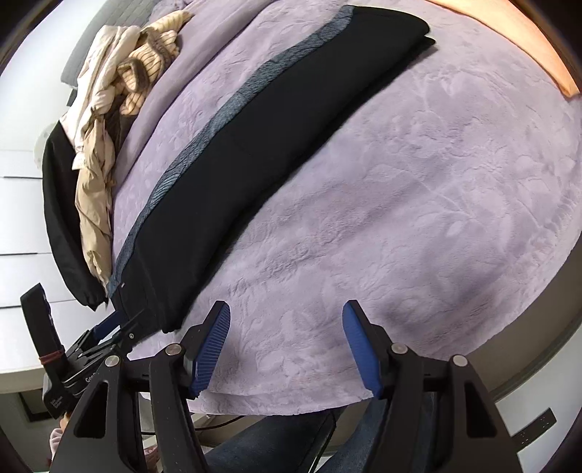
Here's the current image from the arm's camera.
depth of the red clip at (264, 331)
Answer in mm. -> I can't tell, because I don't see any red clip.
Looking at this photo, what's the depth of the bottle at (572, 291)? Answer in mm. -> I don't see any bottle in this image.
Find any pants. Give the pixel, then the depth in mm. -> (254, 146), 226 mm
